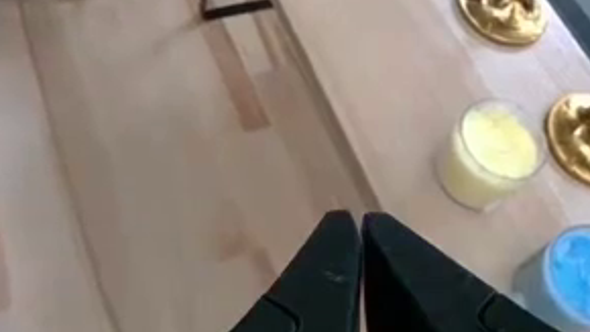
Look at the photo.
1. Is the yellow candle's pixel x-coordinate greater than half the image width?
yes
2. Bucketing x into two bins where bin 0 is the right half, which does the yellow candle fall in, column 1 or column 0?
column 0
